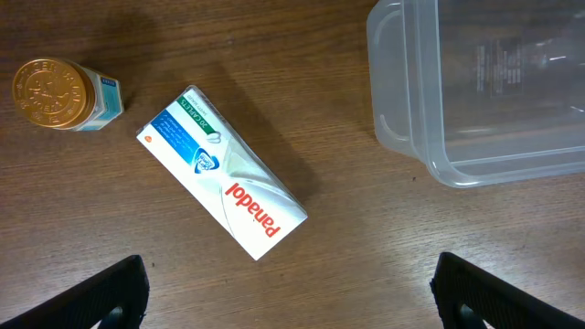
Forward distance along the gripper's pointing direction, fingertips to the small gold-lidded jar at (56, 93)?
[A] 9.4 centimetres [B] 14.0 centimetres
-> [A]
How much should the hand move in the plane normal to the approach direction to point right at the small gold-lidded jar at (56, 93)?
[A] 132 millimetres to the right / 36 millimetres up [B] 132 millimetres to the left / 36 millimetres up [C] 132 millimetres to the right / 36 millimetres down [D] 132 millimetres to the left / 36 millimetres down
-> [B]
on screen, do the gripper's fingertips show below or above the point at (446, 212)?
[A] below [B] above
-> [A]
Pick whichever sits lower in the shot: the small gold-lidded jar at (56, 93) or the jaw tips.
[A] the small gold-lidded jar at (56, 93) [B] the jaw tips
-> [B]
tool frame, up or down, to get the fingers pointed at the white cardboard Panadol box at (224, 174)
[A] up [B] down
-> [B]
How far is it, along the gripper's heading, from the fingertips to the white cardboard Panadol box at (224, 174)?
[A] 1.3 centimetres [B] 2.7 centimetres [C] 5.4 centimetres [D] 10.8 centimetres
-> [D]
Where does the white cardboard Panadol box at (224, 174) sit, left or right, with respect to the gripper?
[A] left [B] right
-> [A]
